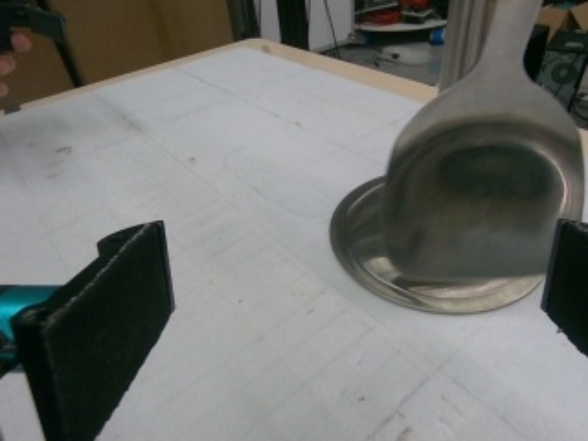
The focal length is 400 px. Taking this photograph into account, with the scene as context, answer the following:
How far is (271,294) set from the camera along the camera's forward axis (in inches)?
9.70

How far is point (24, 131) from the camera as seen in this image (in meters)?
0.496

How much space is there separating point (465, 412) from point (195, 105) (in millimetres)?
448

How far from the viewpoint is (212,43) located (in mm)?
2044

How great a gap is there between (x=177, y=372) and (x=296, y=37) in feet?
4.780

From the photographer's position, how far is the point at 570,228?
0.267ft

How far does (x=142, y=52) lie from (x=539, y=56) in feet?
5.654

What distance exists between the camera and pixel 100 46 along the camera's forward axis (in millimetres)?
1746

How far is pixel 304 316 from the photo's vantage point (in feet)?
0.754

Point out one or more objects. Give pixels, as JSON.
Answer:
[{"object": "spoon", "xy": [484, 195]}]

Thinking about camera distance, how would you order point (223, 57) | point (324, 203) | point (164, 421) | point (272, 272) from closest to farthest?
point (164, 421)
point (272, 272)
point (324, 203)
point (223, 57)

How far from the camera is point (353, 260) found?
25.6 cm

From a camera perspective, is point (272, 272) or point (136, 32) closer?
point (272, 272)

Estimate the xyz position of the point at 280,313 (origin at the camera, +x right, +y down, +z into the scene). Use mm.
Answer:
(-8, 54, 235)

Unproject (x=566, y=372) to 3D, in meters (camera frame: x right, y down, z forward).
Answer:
(0.131, 0.073, 0.183)

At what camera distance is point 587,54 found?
1.389 meters

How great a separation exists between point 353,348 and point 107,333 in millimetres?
161

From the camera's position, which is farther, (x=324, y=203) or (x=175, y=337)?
(x=324, y=203)
